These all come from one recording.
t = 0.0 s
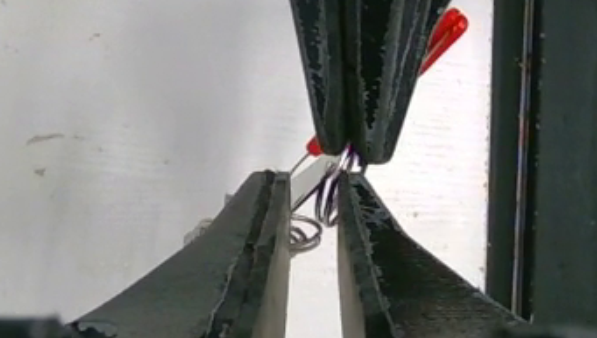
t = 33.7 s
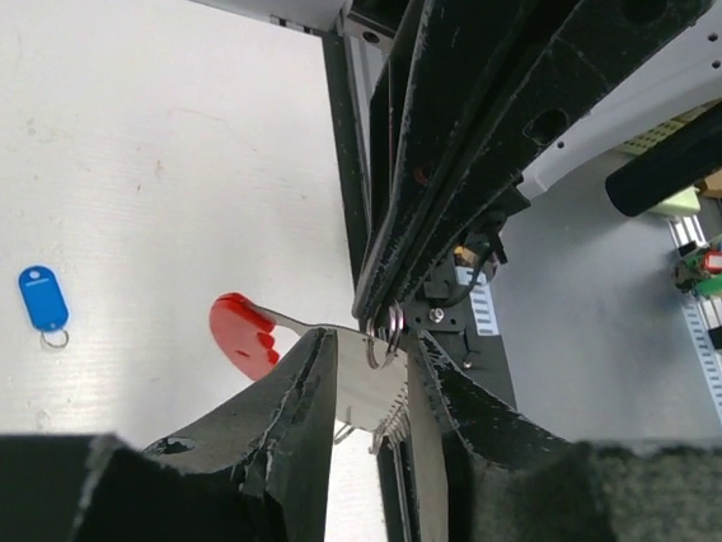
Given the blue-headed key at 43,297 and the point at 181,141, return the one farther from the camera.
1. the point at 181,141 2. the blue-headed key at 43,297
1
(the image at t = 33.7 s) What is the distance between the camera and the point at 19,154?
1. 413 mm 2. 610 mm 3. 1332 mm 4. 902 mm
1
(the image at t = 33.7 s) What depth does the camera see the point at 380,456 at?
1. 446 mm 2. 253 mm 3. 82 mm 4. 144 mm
1
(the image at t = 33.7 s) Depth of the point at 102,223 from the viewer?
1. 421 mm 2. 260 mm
1
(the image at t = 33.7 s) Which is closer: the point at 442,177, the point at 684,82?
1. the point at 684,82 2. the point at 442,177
2
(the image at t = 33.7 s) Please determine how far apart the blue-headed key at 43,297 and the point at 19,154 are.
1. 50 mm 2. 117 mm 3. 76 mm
2
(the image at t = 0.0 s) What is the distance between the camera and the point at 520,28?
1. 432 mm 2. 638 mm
1
